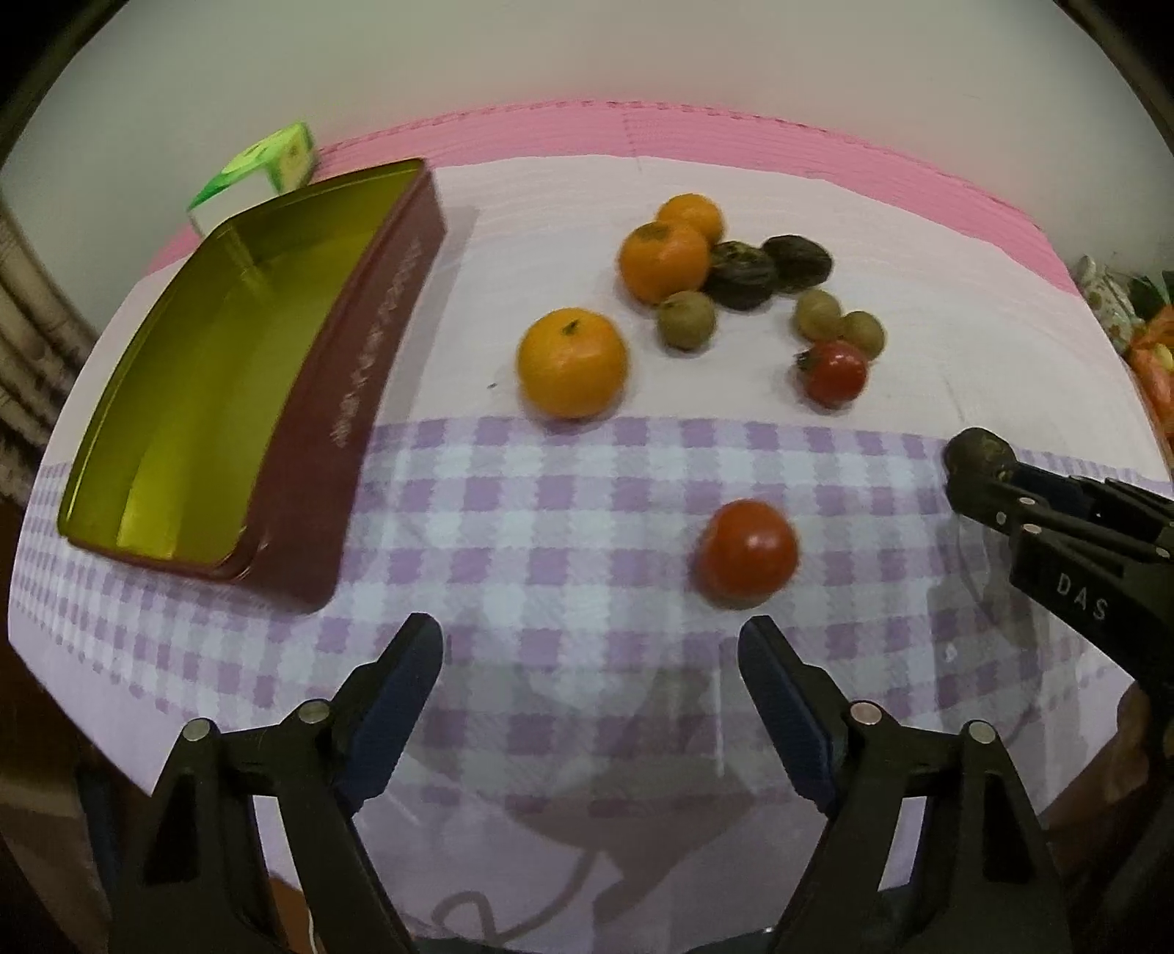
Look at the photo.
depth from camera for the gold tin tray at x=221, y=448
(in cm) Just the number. 16.8
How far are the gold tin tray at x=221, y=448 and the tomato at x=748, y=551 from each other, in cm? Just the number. 23.5
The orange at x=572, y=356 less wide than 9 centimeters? yes
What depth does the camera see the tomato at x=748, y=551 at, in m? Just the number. 0.123
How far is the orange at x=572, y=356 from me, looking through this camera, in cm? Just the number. 14.7
